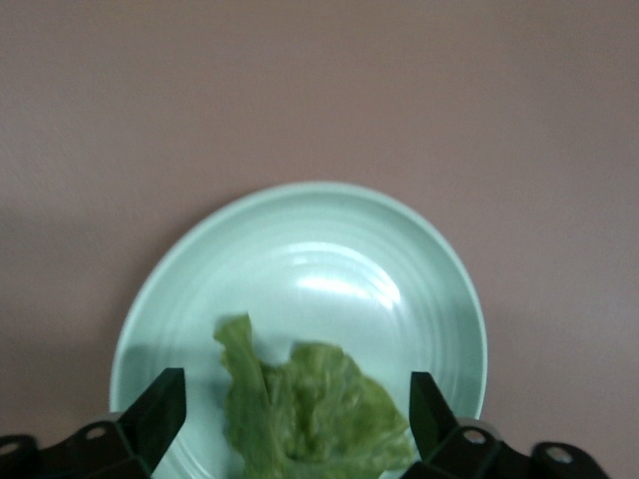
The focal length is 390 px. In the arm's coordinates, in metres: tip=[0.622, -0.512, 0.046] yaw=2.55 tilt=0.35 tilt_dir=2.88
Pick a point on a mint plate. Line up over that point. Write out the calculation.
Mint plate: at (319, 259)
Where the gripper would land: (282, 369)
Offset right in the picture ≈ 0.023 m
Offset up in the picture ≈ 0.054 m
Picture right, in the arm's axes = (cos(yaw), sin(yaw)) = (cos(2.55), sin(2.55)) = (-0.830, 0.558)
Picture up, in the arm's axes = (-sin(yaw), cos(yaw)) = (-0.558, -0.830)
Move = offset right × picture right + offset up × picture up = 0.023 × (-0.830, 0.558) + 0.054 × (-0.558, -0.830) = (-0.049, -0.032) m
New position = tip + move = (0.622, -0.512) + (-0.049, -0.032) = (0.573, -0.544) m
Distance to move = √((-0.049)² + (-0.032)²) = 0.059 m
Already lined up (within 0.02 m)? 0.059 ≥ 0.02, so no
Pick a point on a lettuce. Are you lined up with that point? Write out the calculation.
Lettuce: at (311, 419)
Where the gripper would land: (282, 369)
Offset right in the picture ≈ 0.012 m
Offset up in the picture ≈ -0.023 m
Picture right, in the arm's axes = (cos(yaw), sin(yaw)) = (cos(2.55), sin(2.55)) = (-0.830, 0.558)
Picture up, in the arm's axes = (-sin(yaw), cos(yaw)) = (-0.558, -0.830)
Move = offset right × picture right + offset up × picture up = 0.012 × (-0.830, 0.558) + (-0.023) × (-0.558, -0.830) = (0.003, 0.026) m
New position = tip + move = (0.622, -0.512) + (0.003, 0.026) = (0.625, -0.486) m
Distance to move = √(0.003² + 0.026²) = 0.026 m
Lined up (within 0.02 m)? 0.026 ≥ 0.02, so no
